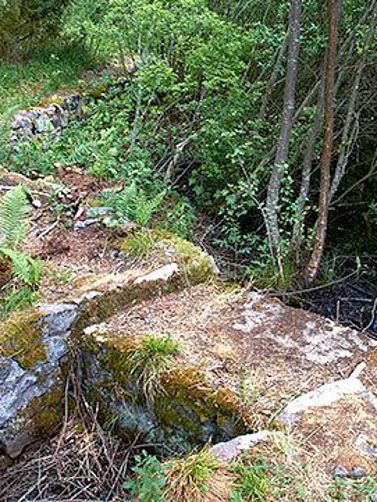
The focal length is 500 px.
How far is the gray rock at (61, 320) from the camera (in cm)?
277.1
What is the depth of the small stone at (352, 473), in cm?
202.0
